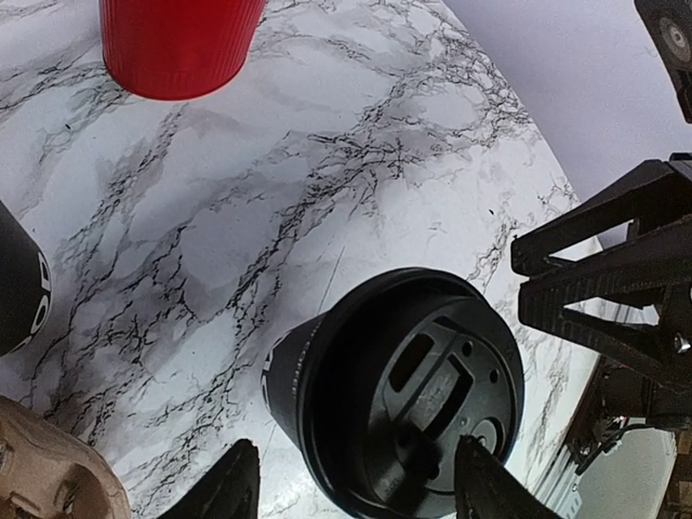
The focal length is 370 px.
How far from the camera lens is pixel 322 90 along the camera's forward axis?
0.254m

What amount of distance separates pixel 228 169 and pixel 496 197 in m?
0.240

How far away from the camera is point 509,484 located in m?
0.064

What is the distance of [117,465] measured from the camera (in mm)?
147

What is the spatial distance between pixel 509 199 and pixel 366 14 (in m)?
0.230

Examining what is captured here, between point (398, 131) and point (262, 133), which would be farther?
point (398, 131)

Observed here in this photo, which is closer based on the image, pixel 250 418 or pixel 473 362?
pixel 473 362

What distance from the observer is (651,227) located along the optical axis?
0.374 ft

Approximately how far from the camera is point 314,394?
0.307 feet

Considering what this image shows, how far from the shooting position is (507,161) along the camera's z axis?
0.345 meters

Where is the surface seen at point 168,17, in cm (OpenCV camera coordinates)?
(-9.0, -12.2, 13.4)

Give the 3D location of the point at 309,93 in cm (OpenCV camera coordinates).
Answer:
(-3.2, -12.8, 24.8)

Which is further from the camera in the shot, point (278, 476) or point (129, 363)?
point (278, 476)

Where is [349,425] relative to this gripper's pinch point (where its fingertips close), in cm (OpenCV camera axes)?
(-0.2, -1.2, -0.5)

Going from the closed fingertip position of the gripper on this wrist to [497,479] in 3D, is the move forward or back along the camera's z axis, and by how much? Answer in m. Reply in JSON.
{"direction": "back", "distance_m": 0.026}

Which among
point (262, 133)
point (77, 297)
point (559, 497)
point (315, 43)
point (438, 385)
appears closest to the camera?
point (438, 385)

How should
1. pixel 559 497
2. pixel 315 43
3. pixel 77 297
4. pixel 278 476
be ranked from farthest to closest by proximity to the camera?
1. pixel 559 497
2. pixel 315 43
3. pixel 278 476
4. pixel 77 297

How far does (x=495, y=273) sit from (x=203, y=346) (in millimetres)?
237

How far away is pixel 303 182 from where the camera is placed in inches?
9.10

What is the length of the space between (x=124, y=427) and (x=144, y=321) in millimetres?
59

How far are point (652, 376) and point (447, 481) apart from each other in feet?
0.281

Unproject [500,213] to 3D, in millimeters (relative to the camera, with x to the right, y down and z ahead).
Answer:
(137, -50, 319)

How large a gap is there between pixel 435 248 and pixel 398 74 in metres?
0.162

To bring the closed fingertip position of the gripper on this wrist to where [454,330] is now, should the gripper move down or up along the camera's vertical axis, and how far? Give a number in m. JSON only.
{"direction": "up", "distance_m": 0.034}

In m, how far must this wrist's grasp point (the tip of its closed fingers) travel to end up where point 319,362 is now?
0.029

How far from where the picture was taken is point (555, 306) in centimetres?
11.1

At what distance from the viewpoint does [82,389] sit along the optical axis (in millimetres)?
148
